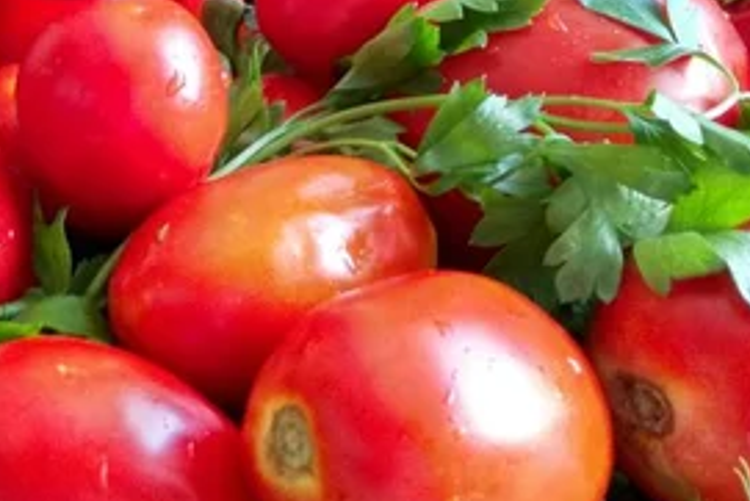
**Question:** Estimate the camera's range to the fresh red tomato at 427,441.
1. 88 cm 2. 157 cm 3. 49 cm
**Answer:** 3.

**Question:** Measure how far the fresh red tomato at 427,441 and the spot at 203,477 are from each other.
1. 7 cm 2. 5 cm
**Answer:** 2.

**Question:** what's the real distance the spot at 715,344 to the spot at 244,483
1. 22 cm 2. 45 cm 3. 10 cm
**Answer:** 3.

